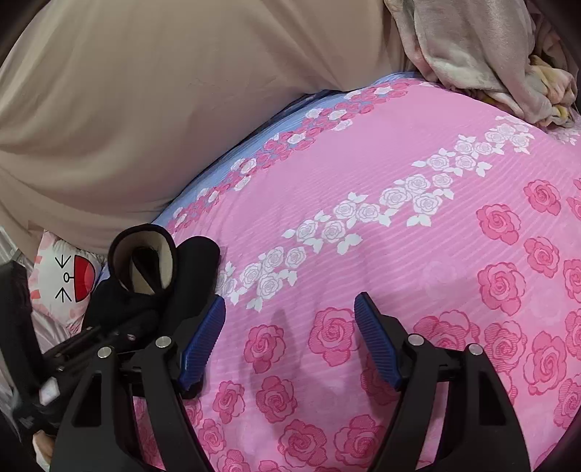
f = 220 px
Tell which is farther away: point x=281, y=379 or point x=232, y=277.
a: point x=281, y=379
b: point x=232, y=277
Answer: b: point x=232, y=277
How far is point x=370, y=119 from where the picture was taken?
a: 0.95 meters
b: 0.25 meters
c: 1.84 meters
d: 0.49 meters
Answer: b: 0.25 meters
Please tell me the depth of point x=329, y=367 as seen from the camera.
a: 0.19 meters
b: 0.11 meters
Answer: b: 0.11 meters
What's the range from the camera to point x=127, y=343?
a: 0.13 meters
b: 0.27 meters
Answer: a: 0.13 meters
